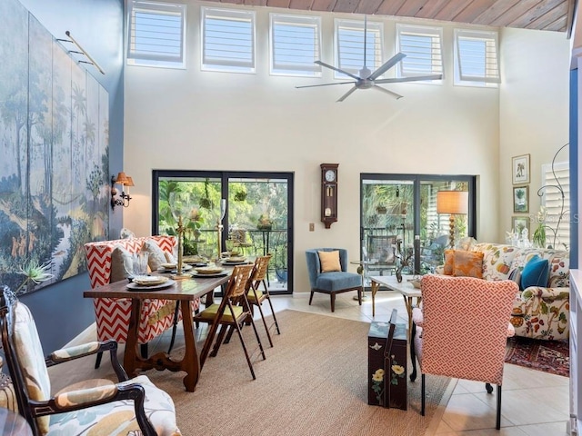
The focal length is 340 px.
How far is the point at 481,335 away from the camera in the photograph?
209 cm

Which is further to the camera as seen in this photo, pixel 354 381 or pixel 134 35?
pixel 134 35

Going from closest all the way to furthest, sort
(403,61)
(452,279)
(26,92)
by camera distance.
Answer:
1. (452,279)
2. (26,92)
3. (403,61)

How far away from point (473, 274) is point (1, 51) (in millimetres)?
5351

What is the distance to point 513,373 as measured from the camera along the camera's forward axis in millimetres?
2875

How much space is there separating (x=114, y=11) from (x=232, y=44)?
5.50 ft

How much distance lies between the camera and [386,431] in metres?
2.08

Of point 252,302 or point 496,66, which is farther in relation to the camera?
point 496,66

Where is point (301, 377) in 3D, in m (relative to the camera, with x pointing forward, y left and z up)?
(2.79, -0.09, -1.30)

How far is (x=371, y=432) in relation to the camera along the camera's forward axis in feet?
6.79

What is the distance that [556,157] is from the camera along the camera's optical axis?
16.1 ft

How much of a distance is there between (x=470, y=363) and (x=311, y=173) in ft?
13.0

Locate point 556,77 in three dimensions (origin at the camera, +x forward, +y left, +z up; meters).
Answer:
(4.95, -3.82, 2.02)

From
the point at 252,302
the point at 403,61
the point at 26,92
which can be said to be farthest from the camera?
the point at 403,61

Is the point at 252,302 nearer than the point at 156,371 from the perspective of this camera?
No

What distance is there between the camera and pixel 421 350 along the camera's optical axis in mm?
2260

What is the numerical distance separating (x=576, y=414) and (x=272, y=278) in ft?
14.5

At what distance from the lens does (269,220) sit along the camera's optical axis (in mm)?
5695

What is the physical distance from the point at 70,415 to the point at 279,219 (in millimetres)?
4439

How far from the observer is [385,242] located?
19.7ft

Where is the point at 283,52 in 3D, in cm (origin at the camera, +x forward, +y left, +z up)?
(560, 13, 271)

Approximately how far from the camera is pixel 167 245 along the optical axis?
179 inches

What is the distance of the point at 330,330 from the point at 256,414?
71.9 inches
